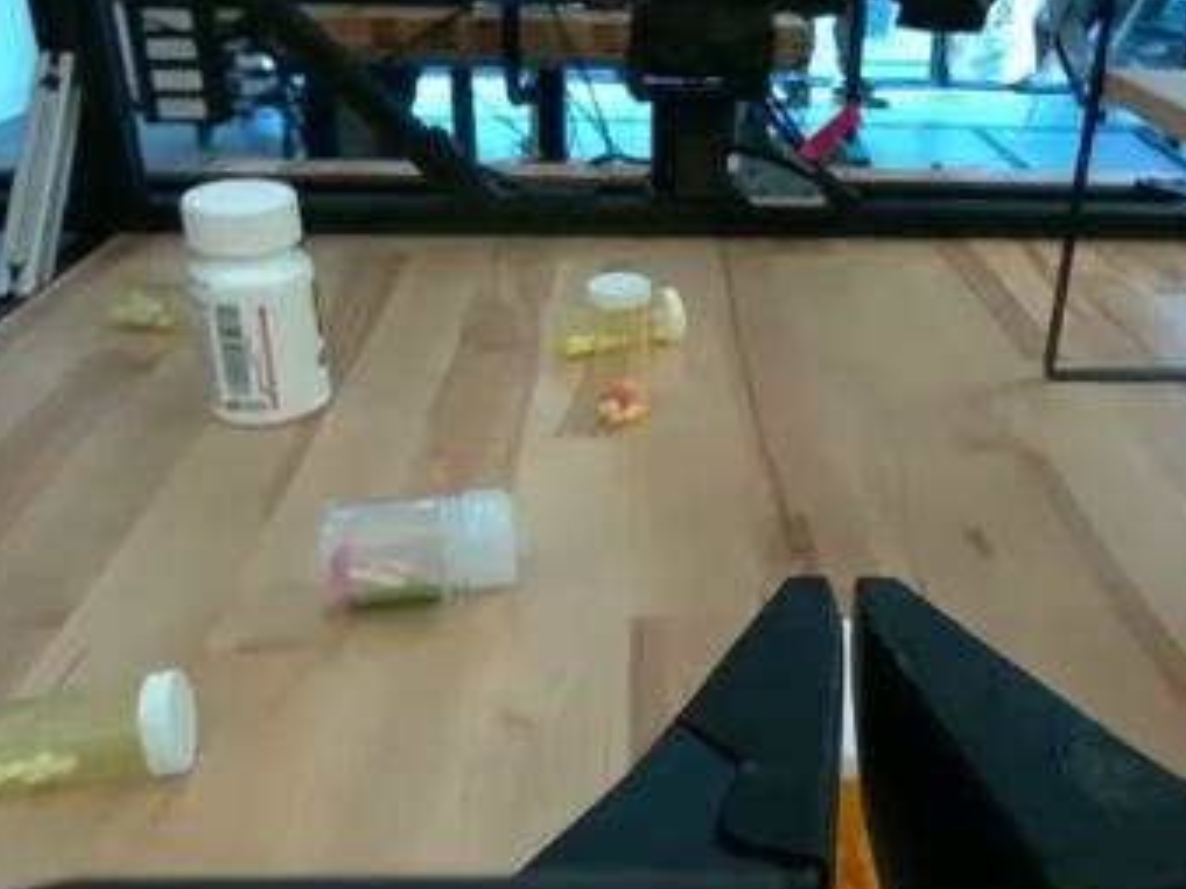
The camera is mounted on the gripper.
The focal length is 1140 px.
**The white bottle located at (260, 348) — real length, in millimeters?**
About 101 mm.

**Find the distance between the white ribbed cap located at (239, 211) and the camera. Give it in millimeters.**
About 445 mm.

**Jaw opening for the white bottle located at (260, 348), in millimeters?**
About 44 mm.

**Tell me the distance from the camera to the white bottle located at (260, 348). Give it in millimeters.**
About 467 mm.

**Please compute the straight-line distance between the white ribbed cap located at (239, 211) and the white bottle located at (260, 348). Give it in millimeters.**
About 57 mm.

